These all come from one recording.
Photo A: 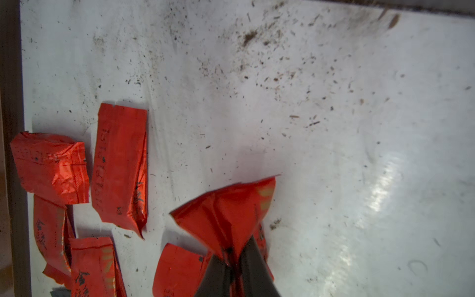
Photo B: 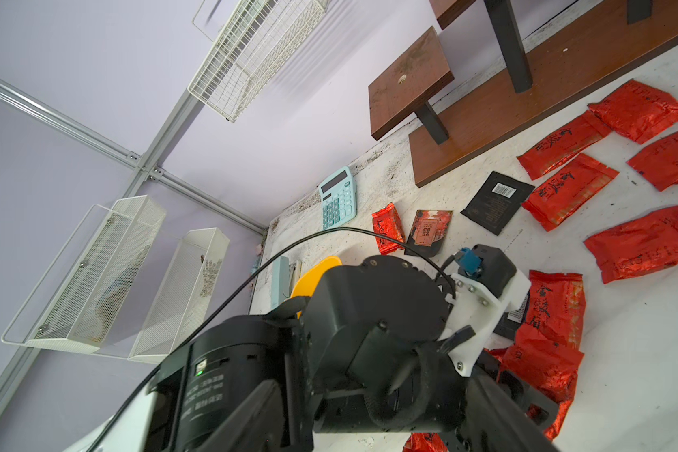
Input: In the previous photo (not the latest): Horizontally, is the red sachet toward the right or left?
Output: left
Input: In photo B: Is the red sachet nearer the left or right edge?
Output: right
